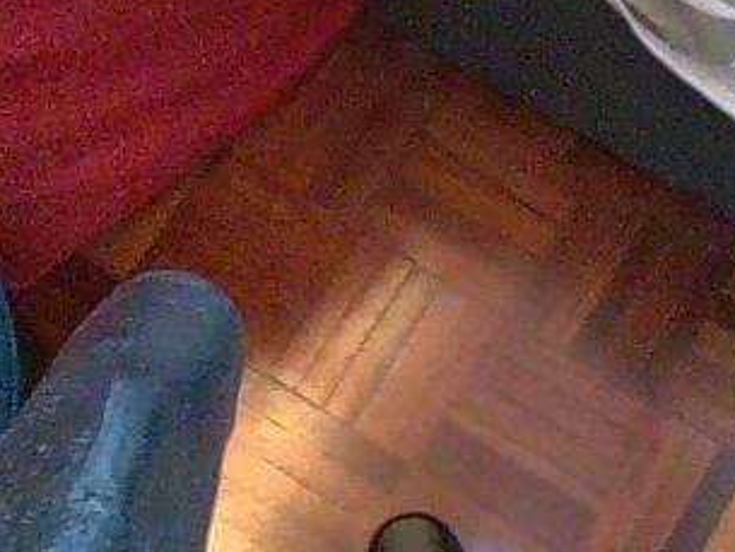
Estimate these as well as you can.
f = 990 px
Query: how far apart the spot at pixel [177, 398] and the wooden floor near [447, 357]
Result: 62.9 cm
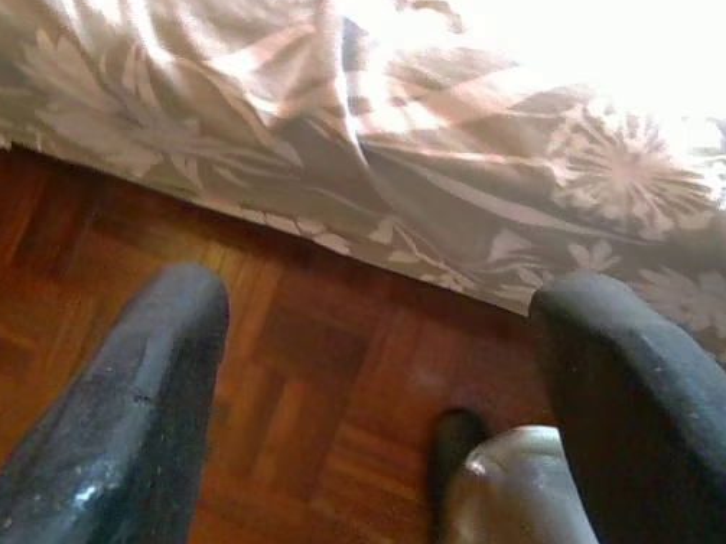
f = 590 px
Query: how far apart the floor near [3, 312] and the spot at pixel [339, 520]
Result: 49.9 cm
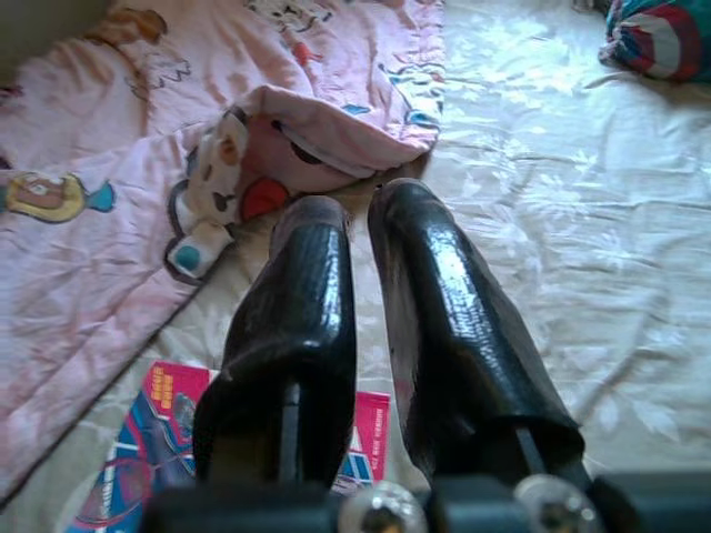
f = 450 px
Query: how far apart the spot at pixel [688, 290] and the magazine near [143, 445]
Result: 57.1 cm
